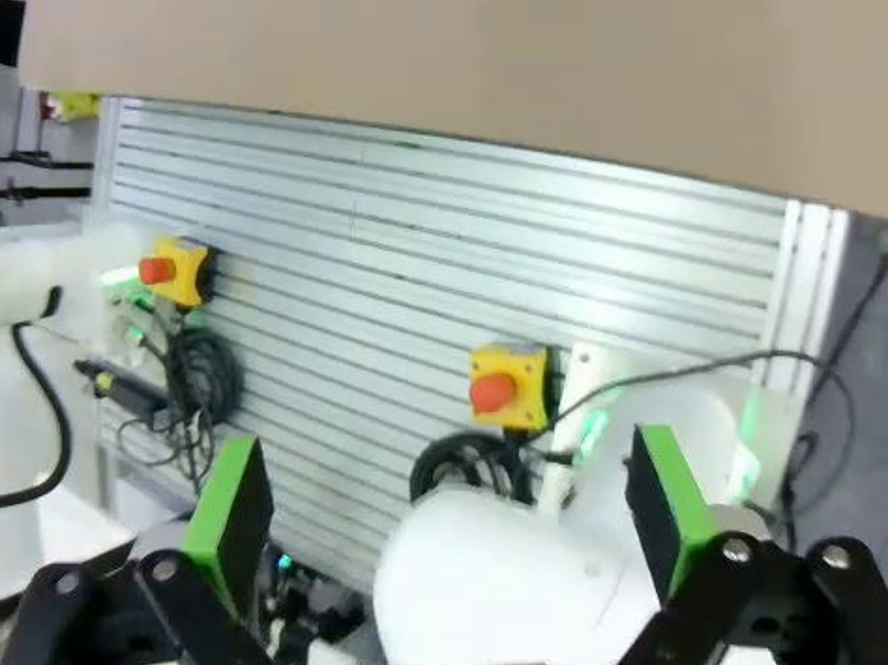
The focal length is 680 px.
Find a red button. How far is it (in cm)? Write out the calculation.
Location: (495, 390)
Edges: (470, 400), (516, 384)
Apparent size = √((516 - 470)² + (400 - 384)²) = 49 px
Physical size ≈ 4.7 cm
Distance = focal length × physical size / apparent size = 680 × 4.7 / 49 = 65.2 cm
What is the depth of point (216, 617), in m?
0.090
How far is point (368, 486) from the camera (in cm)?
83.4
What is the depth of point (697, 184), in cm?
63.0
